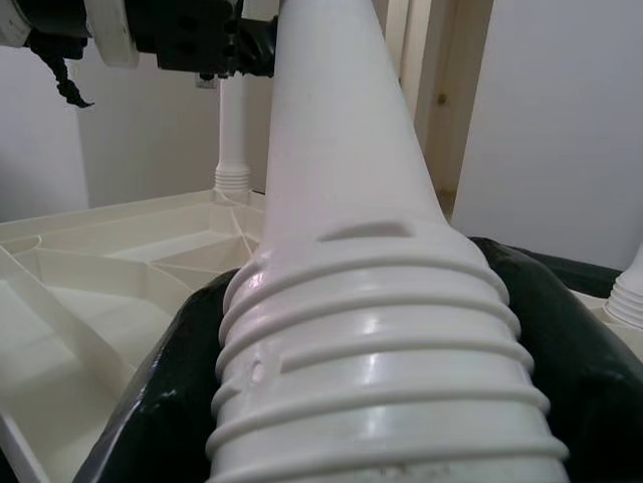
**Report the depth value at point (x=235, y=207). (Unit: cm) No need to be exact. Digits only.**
50

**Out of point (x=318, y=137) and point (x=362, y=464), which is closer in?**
point (x=362, y=464)

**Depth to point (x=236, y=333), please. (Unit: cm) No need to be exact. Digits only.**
6

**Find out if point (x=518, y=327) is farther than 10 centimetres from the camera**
No

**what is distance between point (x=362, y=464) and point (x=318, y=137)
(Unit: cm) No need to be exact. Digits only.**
5

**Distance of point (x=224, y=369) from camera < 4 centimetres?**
No

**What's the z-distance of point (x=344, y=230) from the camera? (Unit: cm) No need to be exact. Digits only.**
6

